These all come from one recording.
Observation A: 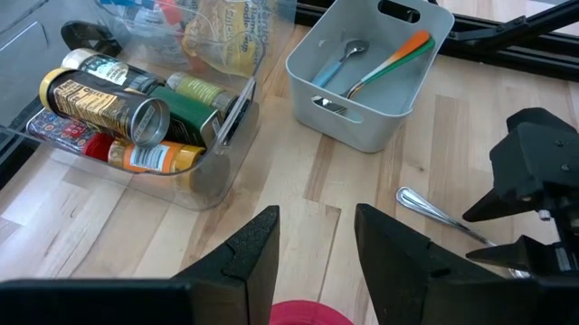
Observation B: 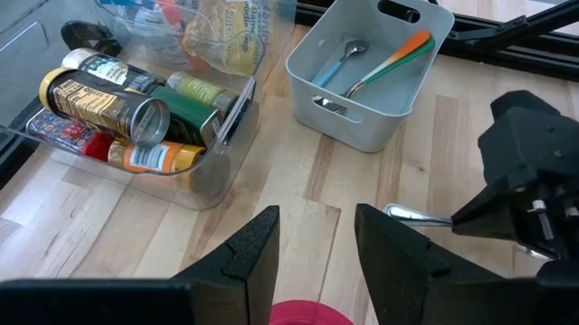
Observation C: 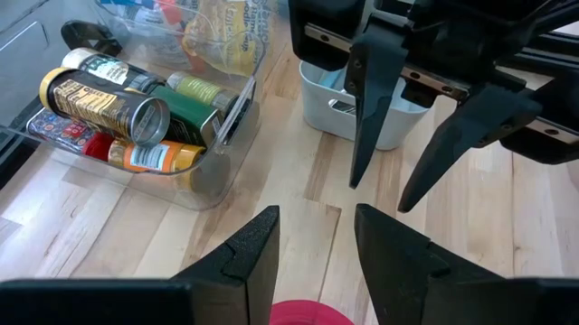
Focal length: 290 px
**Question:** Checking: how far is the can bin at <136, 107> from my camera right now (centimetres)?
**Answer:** 25.2 cm

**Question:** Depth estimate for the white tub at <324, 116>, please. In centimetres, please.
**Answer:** 32.6 cm

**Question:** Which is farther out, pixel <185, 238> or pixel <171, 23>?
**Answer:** Pixel <171, 23>

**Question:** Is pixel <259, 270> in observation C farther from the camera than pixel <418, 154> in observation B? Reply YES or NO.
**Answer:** NO

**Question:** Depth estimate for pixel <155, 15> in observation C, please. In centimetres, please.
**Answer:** 33.9 cm

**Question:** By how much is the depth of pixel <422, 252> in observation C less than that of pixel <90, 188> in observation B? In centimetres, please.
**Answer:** 25.0 cm

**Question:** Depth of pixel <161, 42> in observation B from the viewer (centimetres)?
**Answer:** 36.4 cm

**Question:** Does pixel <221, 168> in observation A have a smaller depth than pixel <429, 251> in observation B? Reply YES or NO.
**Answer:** NO

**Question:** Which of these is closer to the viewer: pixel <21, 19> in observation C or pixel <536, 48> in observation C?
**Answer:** Pixel <21, 19> in observation C

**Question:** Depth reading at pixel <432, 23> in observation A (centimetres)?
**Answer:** 37.2 cm

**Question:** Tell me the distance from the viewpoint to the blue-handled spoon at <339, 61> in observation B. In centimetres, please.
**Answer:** 40.3 cm

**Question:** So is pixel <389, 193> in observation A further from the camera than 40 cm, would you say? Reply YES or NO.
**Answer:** NO

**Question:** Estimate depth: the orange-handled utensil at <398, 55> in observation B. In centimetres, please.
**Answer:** 37.8 cm

